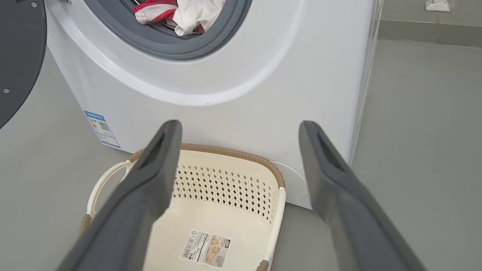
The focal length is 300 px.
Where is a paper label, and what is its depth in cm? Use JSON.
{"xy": [208, 246], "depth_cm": 55.4}
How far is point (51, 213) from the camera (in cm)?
69.2
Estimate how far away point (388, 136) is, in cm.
68.3
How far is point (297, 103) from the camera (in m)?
0.403
